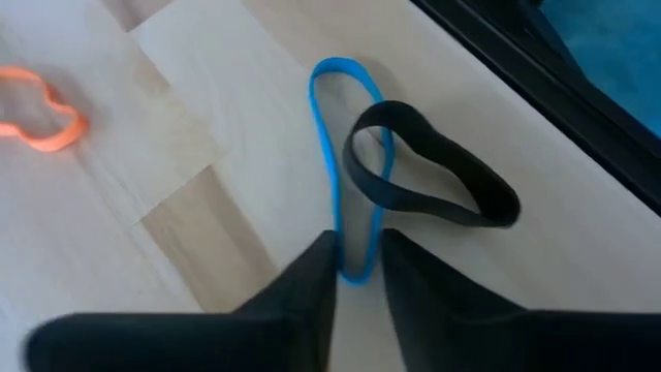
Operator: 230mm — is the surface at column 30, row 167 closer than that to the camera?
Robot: yes
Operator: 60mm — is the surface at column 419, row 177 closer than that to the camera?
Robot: no
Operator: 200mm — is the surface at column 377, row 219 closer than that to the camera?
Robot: yes
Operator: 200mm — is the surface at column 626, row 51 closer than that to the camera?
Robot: yes
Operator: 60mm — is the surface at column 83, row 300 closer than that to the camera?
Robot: no
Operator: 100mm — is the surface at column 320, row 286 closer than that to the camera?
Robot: yes
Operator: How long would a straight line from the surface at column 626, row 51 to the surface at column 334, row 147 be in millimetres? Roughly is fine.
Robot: 111mm
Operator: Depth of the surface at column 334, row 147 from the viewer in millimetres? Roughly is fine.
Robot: 117mm
